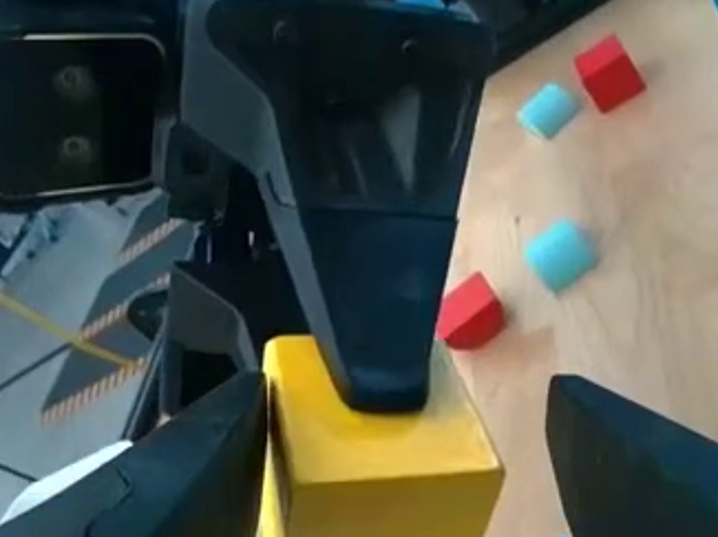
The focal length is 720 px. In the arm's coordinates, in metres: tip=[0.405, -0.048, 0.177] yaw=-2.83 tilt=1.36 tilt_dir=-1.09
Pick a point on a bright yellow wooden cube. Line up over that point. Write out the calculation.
Bright yellow wooden cube: pixel (381, 489)
Spot straight below the gripper: (418, 410)
Offset right in the picture ≈ -0.004 m
Offset up in the picture ≈ -0.016 m
Picture right, in the arm's axes = (cos(yaw), sin(yaw)) = (cos(-2.83), sin(-2.83)) = (-0.952, -0.307)
Picture up, in the arm's axes = (-sin(yaw), cos(yaw)) = (0.307, -0.952)
Move = offset right · picture right + offset up · picture up = -0.004 · (-0.952, -0.307) + (-0.016) · (0.307, -0.952) = (-0.001, 0.016) m
Target = tip + move = (0.405, -0.048) + (-0.001, 0.016) = (0.404, -0.032) m
Distance to move = √((-0.001)² + 0.016²) = 0.016 m
Lined up before the move (within 0.02 m)? 0.016 < 0.02, so yes
